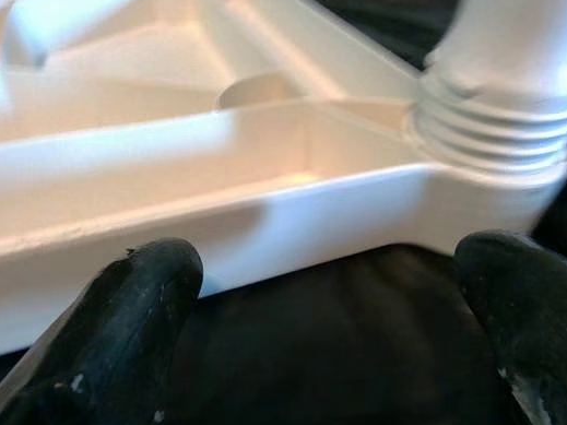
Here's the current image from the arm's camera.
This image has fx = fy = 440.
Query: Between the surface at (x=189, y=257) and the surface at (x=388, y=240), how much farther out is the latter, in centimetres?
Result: 6.3 centimeters
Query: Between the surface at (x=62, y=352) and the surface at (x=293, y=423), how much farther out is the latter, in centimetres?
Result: 4.9 centimeters
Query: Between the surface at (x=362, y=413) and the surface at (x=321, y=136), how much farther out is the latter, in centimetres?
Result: 6.0 centimeters
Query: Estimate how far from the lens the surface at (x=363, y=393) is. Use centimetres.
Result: 11.5 centimeters
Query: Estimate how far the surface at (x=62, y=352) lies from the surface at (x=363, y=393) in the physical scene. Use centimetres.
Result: 8.0 centimeters
